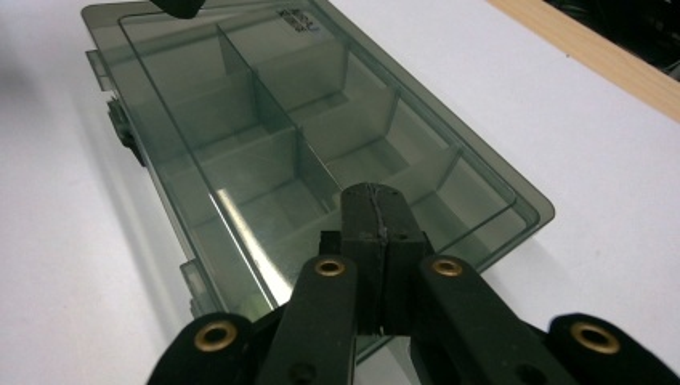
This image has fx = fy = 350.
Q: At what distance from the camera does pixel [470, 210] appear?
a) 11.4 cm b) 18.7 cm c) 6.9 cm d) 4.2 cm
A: b
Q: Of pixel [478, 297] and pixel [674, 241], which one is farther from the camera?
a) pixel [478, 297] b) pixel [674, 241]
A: b
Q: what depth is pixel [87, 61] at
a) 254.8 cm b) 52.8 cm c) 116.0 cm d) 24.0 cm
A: d
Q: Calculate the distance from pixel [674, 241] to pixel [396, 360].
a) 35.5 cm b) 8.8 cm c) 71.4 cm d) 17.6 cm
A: d
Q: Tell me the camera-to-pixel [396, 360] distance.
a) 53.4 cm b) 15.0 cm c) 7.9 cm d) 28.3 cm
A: b
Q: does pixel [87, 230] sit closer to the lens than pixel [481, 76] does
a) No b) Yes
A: b
